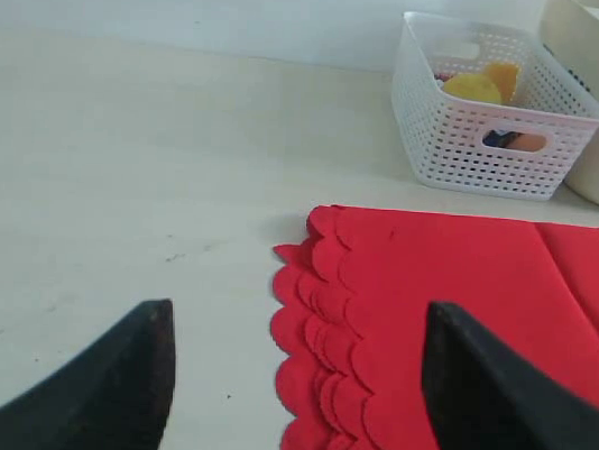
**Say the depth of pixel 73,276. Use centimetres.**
34.8 centimetres

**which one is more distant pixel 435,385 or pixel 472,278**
pixel 472,278

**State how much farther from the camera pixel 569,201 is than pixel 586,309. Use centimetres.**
12.3 centimetres

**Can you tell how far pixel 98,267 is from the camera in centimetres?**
35.7 centimetres

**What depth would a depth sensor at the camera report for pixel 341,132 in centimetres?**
54.5 centimetres

